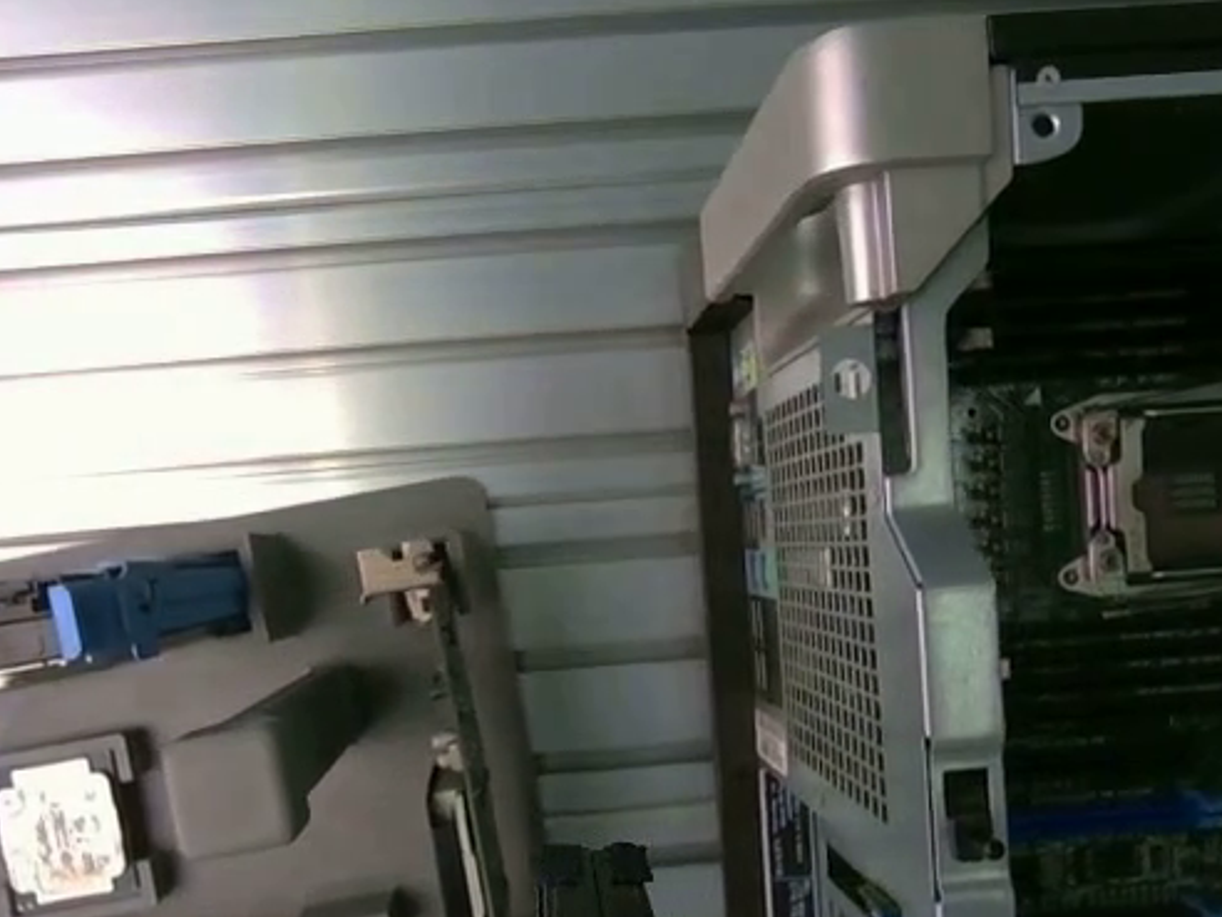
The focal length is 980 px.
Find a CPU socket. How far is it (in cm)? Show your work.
Location: (1198, 475)
Edge pixels: (1185, 393), (1196, 592)
Size in pixels = sqrt((1196 - 1185)^2 + (592 - 393)^2) = 199 px
Actual size: about 7.2 cm
Depth = focal length * actual size / size in pixels = 980 * 7.2 / 199 = 35.5 cm
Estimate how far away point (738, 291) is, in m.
0.309
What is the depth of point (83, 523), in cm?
36.9
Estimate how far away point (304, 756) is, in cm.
25.8
